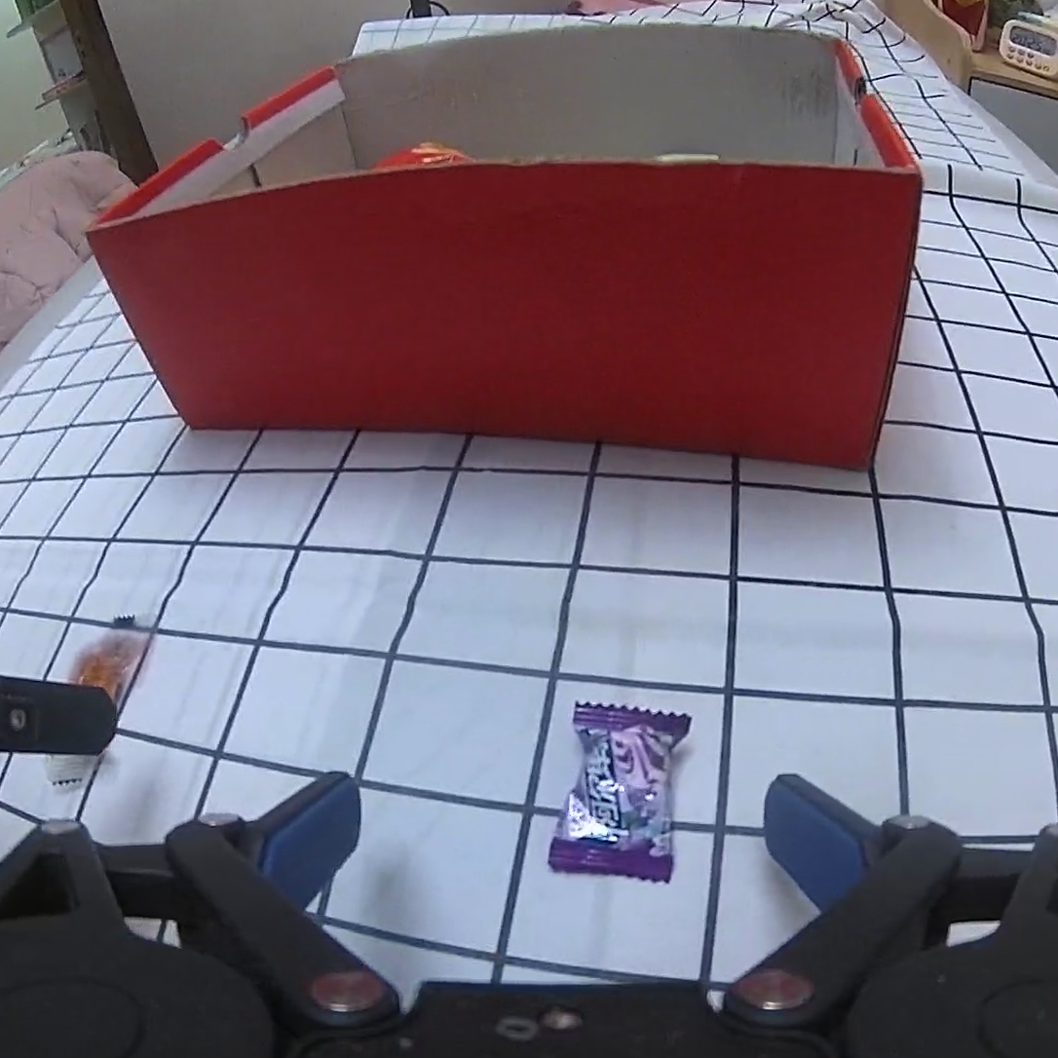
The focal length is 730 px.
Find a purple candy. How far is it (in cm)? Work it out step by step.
Pixel: (615, 826)
Edges: (609, 874), (630, 707)
Size in the image = sqrt((630 - 609)^2 + (874 - 707)^2) = 168 px
Physical size: about 4.1 cm
Depth = focal length * physical size / size in the image = 730 * 4.1 / 168 = 17.8 cm
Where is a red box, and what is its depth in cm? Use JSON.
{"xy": [577, 285], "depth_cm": 18.9}
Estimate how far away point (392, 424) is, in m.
0.260
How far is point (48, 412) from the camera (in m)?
0.325
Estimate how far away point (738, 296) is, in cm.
18.0
